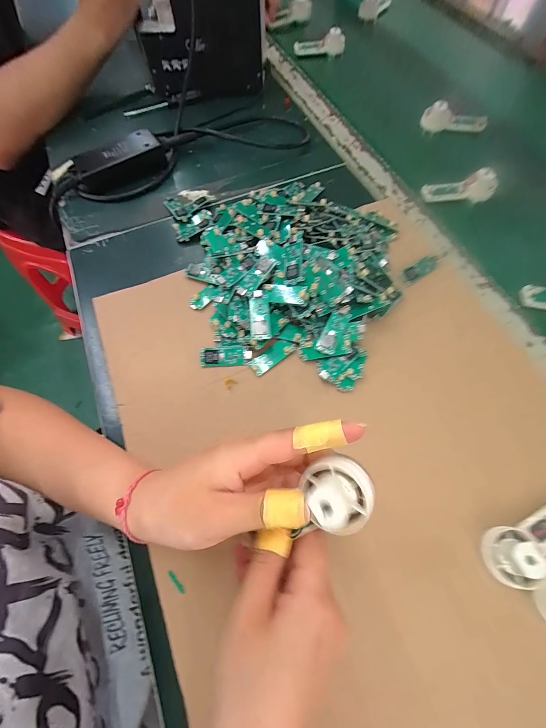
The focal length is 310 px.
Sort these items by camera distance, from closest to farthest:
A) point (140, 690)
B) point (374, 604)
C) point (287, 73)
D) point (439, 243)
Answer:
point (374, 604) < point (140, 690) < point (439, 243) < point (287, 73)

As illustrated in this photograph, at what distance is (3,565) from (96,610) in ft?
0.413

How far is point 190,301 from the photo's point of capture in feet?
1.121

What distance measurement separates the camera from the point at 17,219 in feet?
2.127

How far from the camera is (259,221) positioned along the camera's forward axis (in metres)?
0.347

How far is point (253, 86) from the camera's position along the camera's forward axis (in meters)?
0.499

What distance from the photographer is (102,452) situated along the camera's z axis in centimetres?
23.6

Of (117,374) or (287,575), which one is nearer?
(287,575)

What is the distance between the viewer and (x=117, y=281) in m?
0.379

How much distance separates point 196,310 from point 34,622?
0.270m

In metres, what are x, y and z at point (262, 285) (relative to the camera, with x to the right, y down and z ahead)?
(-0.011, -0.081, 0.316)

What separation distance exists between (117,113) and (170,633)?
644 millimetres

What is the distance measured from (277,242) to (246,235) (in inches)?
1.55

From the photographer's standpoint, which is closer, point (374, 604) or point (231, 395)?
point (374, 604)

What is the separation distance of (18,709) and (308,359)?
284 millimetres

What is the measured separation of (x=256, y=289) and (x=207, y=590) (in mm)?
264

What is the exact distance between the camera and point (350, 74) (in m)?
0.762

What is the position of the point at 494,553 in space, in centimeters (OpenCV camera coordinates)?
(16.7, 14.3, 23.3)

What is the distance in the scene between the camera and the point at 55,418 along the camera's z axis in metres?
0.264

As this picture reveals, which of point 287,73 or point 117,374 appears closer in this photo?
point 117,374

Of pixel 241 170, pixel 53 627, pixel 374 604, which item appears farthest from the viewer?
pixel 241 170

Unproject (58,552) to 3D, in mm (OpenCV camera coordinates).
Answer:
(-162, 142, 232)

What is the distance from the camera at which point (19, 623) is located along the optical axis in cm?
17.5
